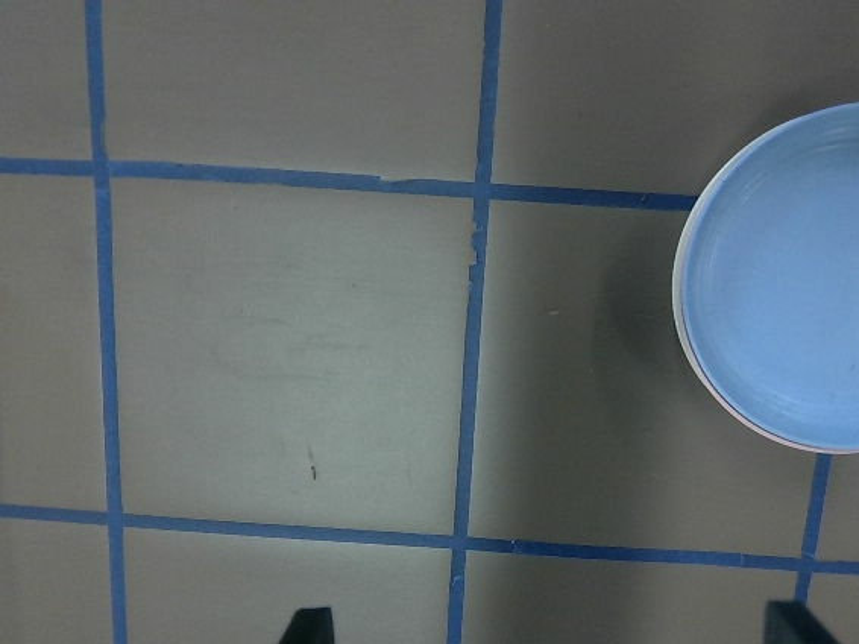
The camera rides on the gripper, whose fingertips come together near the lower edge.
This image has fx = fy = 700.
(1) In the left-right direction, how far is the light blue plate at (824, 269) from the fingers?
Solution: Right: 0.198 m
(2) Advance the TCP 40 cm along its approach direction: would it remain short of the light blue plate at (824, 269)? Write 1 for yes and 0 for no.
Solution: 0
